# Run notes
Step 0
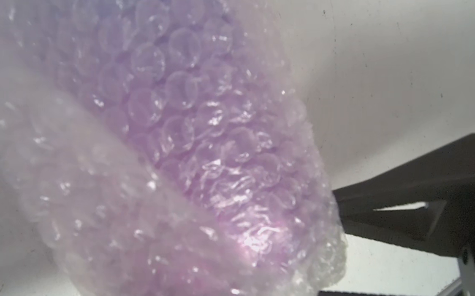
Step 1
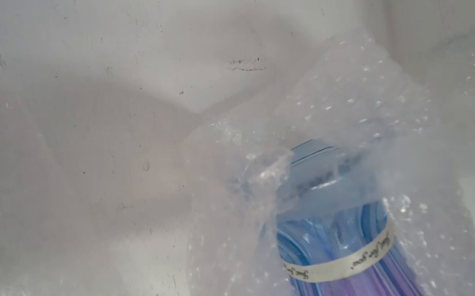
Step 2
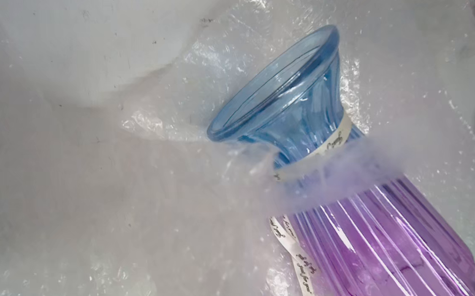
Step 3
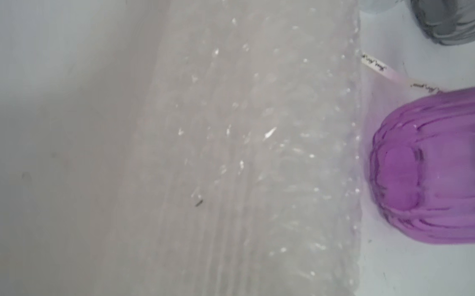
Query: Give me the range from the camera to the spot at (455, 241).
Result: 0.221 m.
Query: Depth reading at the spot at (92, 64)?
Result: 0.124 m.
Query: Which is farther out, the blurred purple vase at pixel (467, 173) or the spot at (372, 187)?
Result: The spot at (372, 187).
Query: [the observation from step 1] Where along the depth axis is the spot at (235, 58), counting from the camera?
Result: 0.219 m.
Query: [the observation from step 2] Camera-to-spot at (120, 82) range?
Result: 0.183 m.
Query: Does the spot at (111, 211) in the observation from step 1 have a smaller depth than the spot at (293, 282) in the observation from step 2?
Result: Yes.
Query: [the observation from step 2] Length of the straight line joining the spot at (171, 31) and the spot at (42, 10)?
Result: 0.087 m.
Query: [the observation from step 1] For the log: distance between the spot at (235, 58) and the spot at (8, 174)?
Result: 0.166 m.
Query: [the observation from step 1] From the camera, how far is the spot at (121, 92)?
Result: 0.168 m.
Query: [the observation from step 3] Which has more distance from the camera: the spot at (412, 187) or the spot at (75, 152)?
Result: The spot at (412, 187).
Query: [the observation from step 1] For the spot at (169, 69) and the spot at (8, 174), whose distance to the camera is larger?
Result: The spot at (169, 69).
